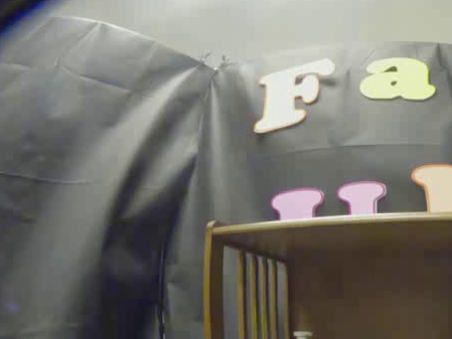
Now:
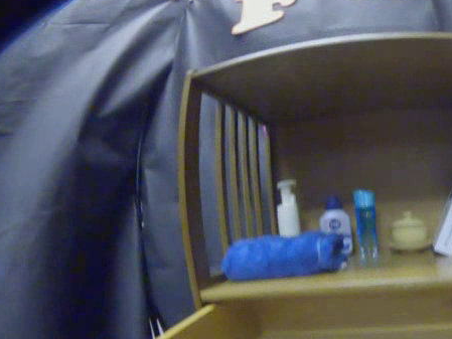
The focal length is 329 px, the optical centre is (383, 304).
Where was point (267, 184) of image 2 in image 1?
[284, 325]
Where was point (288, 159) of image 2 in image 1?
[304, 300]
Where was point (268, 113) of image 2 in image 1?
[286, 254]
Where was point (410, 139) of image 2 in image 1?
[420, 287]
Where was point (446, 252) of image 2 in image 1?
out of view
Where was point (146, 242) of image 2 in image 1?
out of view
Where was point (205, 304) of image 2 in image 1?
out of view
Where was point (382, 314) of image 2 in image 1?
out of view
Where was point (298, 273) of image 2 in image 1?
out of view
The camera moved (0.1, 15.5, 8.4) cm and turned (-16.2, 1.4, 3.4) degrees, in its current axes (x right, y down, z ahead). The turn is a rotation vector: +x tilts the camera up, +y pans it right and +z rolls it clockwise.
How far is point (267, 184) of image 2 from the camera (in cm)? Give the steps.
In image 1: (284, 325)
Lens distortion: too large to triangulate
Depth ≈ 62.6 cm
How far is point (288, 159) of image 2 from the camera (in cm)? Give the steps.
In image 1: (304, 300)
Lens distortion: too large to triangulate
Depth ≈ 64.7 cm
